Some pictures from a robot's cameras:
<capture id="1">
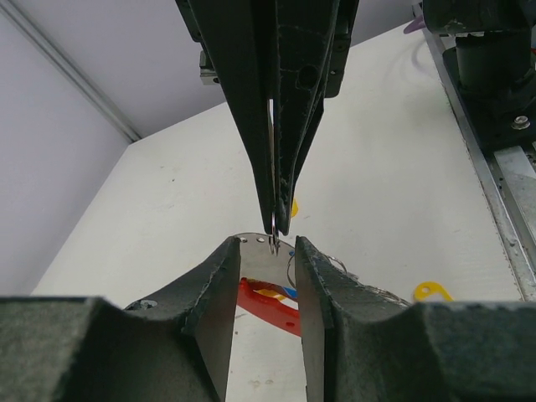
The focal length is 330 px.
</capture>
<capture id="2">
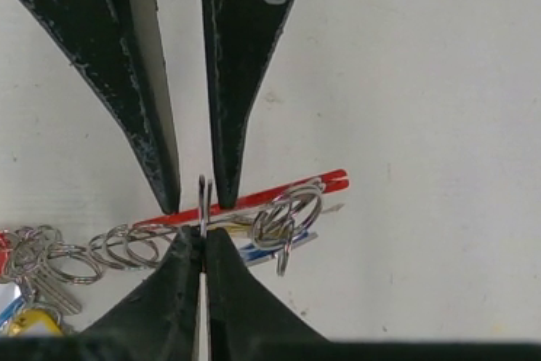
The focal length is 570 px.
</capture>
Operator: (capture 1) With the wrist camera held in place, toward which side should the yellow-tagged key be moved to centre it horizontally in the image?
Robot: left
